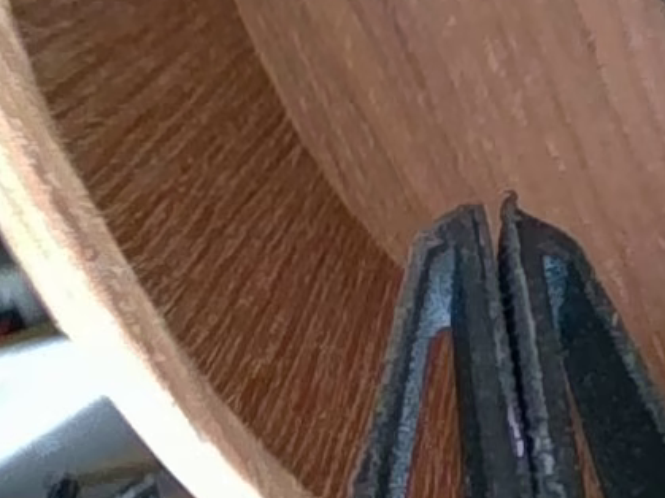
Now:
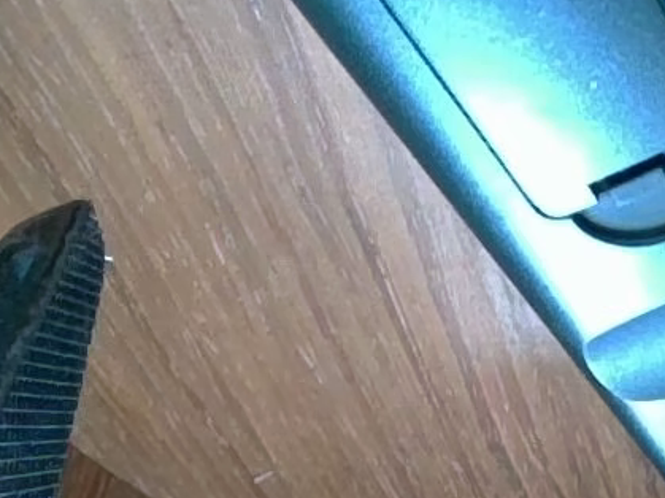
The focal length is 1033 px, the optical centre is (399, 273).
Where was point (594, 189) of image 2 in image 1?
out of view
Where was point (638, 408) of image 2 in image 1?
out of view
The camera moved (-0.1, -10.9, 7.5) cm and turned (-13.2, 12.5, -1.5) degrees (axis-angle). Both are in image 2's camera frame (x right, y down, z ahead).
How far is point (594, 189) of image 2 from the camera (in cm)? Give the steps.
Same point in image 1: out of view, so can't triangulate
Depth by eye: about 12.6 cm
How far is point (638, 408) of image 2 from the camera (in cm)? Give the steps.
Same point in image 1: out of view, so can't triangulate
Depth by eye: about 15.5 cm
